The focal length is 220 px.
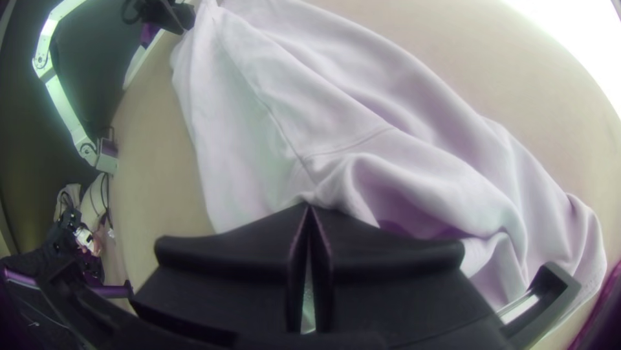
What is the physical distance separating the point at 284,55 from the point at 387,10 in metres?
0.115

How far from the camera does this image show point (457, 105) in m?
0.106

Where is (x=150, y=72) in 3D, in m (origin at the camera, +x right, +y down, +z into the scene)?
(-0.417, -0.198, 0.441)

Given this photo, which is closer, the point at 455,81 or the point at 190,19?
the point at 455,81

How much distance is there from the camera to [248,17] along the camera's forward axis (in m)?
0.263

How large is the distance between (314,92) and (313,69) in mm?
27

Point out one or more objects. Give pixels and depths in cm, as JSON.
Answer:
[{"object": "shirt", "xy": [259, 124], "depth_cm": 16.5}]

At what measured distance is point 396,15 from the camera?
0.569 feet

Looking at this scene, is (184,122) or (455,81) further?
(184,122)

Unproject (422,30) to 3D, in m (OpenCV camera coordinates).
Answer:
(0.098, -0.104, 0.158)

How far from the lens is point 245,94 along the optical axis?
0.181m

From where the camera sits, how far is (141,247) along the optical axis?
26.6cm

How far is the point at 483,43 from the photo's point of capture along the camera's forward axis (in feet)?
0.425

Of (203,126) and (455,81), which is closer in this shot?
(455,81)

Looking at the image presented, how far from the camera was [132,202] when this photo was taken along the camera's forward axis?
12.25 inches

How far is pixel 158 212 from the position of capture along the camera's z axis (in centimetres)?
25.5

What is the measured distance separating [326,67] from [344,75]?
0.015 meters

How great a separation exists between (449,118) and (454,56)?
2.98 inches
